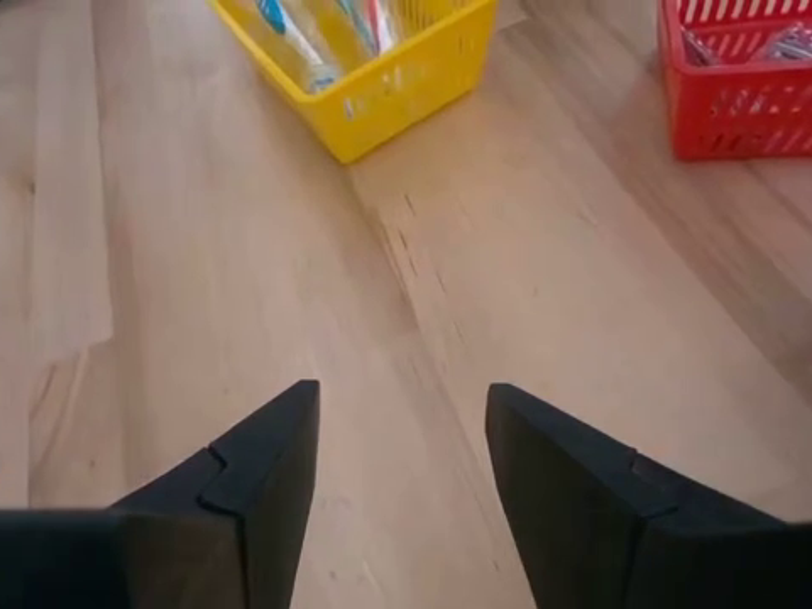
Q1. Hit the red basket @ (790,109) from its right side, as seen in the image: would it move toward the picture's middle?
A1. yes

Q2. Which edge of the photo, left or right, is the red basket @ (790,109) farther from?
A2. left

